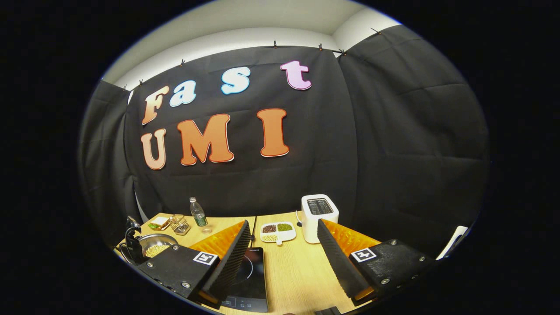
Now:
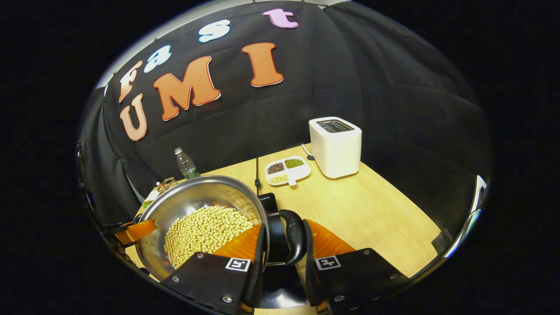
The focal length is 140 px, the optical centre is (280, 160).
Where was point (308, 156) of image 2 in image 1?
[297, 223]
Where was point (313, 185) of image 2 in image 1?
[295, 246]
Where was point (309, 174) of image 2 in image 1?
[294, 237]
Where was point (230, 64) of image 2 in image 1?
[245, 129]
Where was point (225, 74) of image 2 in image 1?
[240, 137]
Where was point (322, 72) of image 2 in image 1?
[324, 145]
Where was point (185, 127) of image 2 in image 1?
[200, 177]
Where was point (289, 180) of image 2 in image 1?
[277, 240]
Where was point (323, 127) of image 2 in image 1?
[310, 206]
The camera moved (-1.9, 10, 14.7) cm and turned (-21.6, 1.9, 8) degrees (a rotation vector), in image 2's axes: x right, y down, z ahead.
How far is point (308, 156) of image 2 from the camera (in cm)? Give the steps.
Same point in image 1: (297, 223)
Lens distortion: too large to triangulate
Depth by eye ~ 56.2 cm
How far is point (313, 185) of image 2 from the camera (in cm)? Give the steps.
Same point in image 1: (295, 246)
Lens distortion: too large to triangulate
Depth by eye ~ 41.0 cm
